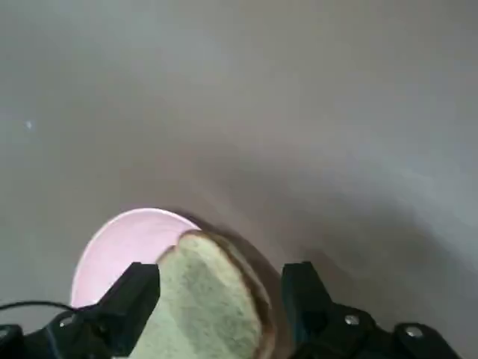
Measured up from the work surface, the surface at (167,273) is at 2 in.
